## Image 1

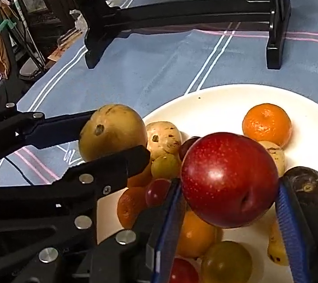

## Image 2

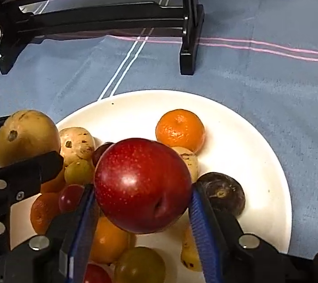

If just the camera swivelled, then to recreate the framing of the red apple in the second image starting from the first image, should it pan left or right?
Right.
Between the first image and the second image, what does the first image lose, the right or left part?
Right.
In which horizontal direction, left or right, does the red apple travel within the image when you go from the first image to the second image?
Left.
